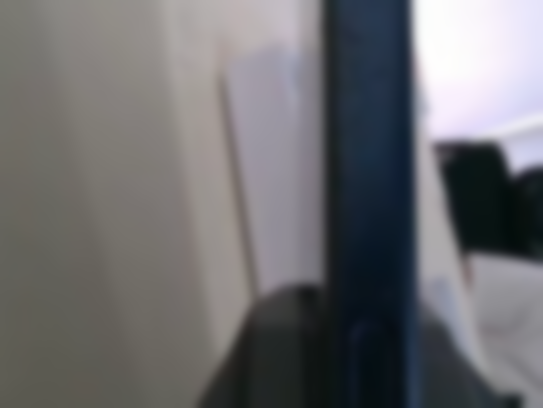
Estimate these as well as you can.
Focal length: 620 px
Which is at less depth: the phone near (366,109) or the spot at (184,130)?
The phone near (366,109)

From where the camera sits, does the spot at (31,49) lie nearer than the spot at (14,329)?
No

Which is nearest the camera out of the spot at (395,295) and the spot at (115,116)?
The spot at (395,295)

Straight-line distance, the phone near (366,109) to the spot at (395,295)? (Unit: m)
0.019 meters

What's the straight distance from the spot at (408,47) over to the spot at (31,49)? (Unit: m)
0.081 meters

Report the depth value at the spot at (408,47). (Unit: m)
0.066 meters

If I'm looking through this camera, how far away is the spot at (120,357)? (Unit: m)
0.115 meters

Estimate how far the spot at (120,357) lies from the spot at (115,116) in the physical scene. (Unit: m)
0.054 meters

